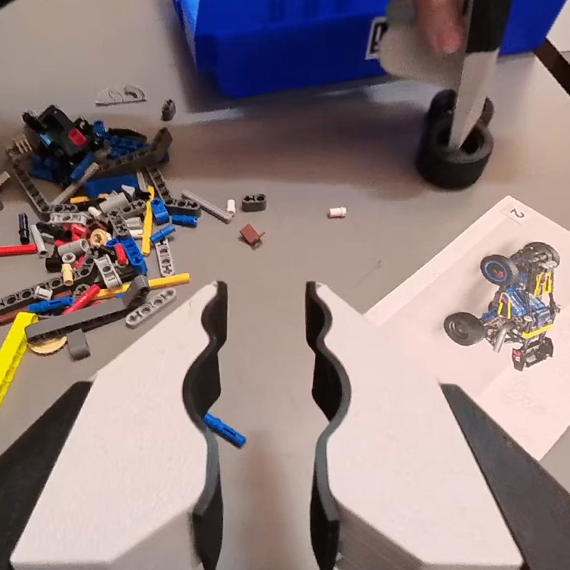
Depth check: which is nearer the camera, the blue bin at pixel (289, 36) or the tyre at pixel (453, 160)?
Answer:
The tyre.
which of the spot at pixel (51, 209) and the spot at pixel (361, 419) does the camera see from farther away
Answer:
The spot at pixel (51, 209).
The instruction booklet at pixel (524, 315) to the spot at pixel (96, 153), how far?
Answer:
10.8 inches.
